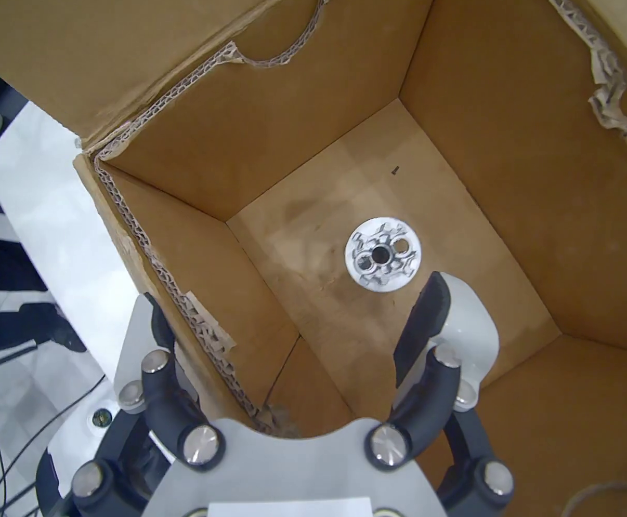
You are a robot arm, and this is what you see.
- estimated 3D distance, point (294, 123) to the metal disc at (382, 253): 13.6cm
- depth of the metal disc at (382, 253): 23.8cm
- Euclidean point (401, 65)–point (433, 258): 17.3cm
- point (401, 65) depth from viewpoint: 20.4cm
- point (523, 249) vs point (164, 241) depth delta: 8.3cm
